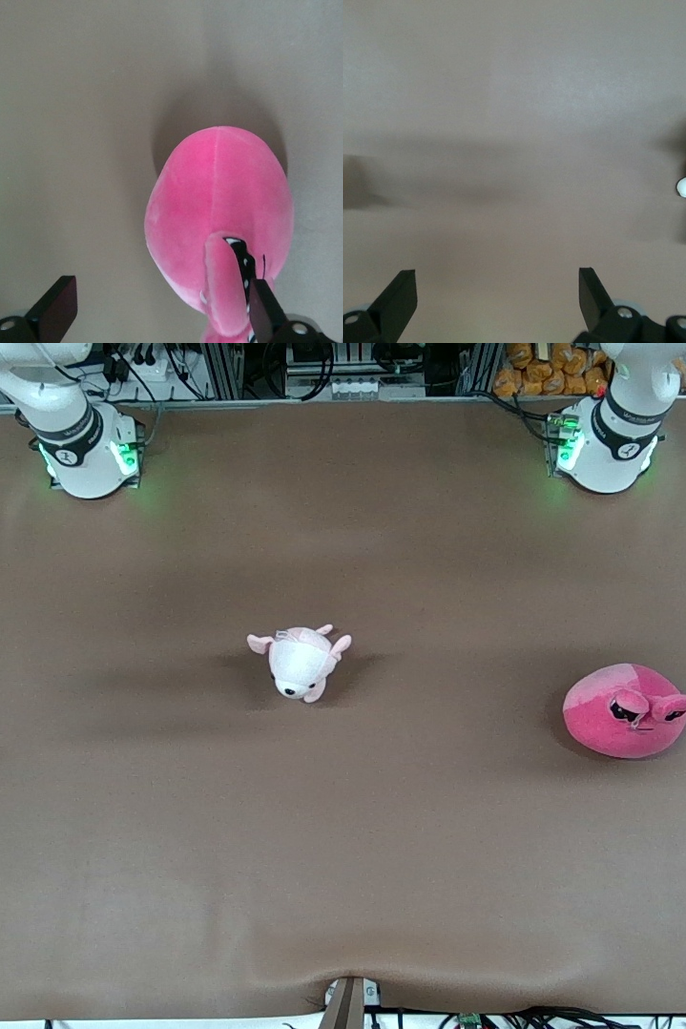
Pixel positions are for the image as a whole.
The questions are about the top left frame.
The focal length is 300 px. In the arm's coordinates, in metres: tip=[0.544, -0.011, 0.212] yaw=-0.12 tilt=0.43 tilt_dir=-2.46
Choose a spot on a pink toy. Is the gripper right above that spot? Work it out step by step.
Pink toy: at (219, 212)
Where the gripper would land: (193, 238)
Error right in the picture ≈ 0.019 m
Error up in the picture ≈ 0.021 m
Picture right, in the arm's axes = (cos(yaw), sin(yaw)) = (cos(-0.12), sin(-0.12)) = (0.993, -0.120)
Picture up, in the arm's axes = (-sin(yaw), cos(yaw)) = (0.120, 0.993)
Move = error right * picture right + error up * picture up = 0.019 * (0.993, -0.120) + 0.021 * (0.120, 0.993) = (0.021, 0.019) m
Target = tip + move = (0.544, -0.011) + (0.021, 0.019) = (0.565, 0.008) m
Distance to move = sqrt(0.021^2 + 0.019^2) = 0.028 m
Lined up (within 0.02 m)? 0.028 >= 0.02, so no
